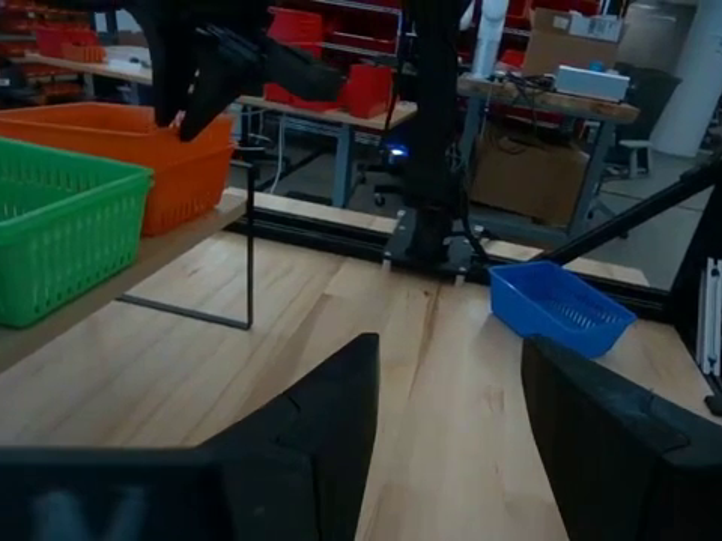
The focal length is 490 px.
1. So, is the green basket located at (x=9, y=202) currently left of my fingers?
Yes
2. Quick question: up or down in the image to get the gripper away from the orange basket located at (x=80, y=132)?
Down
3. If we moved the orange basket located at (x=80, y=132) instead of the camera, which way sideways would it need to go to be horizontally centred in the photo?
Right
